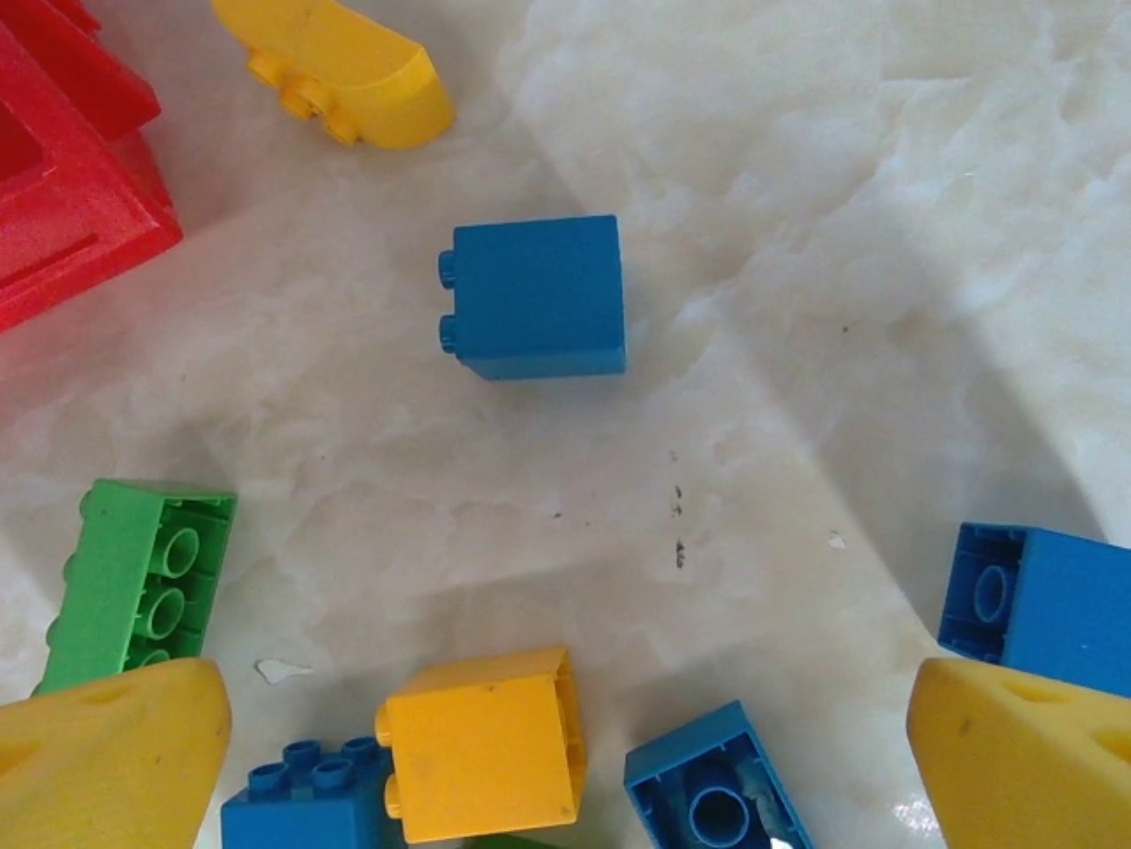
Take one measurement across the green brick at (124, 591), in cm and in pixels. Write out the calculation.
Real size ≈ 3.7 cm
Opposite edges: (65, 577), (209, 613)
Size in the image = √((209 - 65)² + (613 - 577)²) = 148 px
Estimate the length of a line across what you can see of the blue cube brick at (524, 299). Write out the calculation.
Real size ≈ 3.9 cm
Opposite edges: (453, 304), (622, 294)
Size in the image = √((622 - 453)² + (304 - 294)²) = 169 px
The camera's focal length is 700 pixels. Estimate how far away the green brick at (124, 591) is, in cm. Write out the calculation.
Depth = focal length × real size / size in the image = 700 × 3.7 / 148 = 17.5 cm
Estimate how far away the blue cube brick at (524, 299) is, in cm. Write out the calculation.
Depth = focal length × real size / size in the image = 700 × 3.9 / 169 = 16.2 cm
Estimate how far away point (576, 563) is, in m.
0.184
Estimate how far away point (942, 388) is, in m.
0.178
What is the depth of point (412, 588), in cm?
18.8
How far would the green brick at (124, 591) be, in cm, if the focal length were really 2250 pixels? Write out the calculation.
Depth = focal length × real size / size in the image = 2250 × 3.7 / 148 = 56.2 cm
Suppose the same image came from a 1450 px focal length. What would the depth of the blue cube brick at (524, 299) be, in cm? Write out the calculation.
Depth = focal length × real size / size in the image = 1450 × 3.9 / 169 = 33.5 cm
